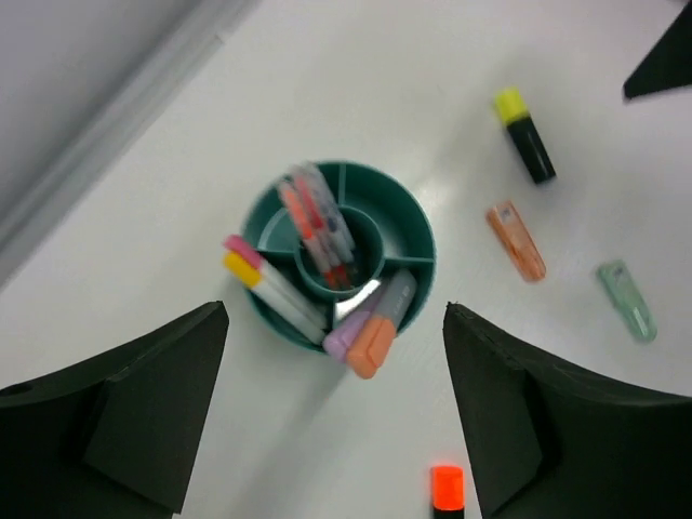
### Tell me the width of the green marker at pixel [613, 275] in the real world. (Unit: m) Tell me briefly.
The green marker at pixel [613, 275]: about 0.027 m.

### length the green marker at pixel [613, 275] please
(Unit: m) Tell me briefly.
Roughly 0.088 m at its longest.

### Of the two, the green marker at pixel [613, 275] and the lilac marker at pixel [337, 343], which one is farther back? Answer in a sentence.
The green marker lies farther out.

